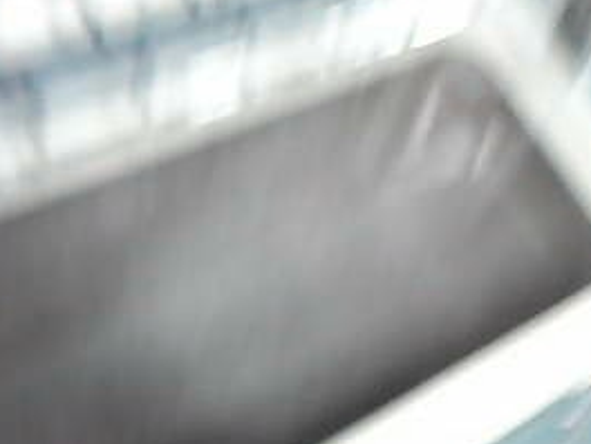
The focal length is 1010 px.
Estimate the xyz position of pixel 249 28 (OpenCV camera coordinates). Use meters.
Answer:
(-0.013, -0.057, 0.310)

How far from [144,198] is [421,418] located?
11.0cm

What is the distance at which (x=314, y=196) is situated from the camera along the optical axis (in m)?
0.322

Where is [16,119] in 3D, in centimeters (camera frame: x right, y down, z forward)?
(-7.2, -2.6, 28.7)

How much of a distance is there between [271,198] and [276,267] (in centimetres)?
2.3

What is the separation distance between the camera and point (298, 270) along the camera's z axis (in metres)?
0.308

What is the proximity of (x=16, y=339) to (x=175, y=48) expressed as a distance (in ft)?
0.298

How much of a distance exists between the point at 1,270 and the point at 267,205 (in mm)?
77

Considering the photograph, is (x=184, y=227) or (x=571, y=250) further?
(x=571, y=250)

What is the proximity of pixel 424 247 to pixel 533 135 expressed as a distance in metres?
0.066

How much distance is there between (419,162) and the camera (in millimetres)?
336

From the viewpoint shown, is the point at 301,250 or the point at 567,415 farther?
the point at 301,250

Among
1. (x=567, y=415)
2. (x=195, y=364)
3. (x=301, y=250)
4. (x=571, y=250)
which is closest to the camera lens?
(x=567, y=415)

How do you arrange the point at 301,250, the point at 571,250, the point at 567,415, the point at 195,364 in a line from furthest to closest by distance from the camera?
1. the point at 571,250
2. the point at 301,250
3. the point at 195,364
4. the point at 567,415

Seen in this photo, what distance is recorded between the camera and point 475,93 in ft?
1.166

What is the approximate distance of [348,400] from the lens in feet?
0.954

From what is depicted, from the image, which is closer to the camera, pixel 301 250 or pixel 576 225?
pixel 301 250

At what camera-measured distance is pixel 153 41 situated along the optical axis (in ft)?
0.964

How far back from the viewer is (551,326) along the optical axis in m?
0.271

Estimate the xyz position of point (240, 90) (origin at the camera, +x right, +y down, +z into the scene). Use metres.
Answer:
(-0.016, -0.040, 0.322)

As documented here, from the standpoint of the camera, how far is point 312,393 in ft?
0.951

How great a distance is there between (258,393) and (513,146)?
12.8 cm

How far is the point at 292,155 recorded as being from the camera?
327 mm
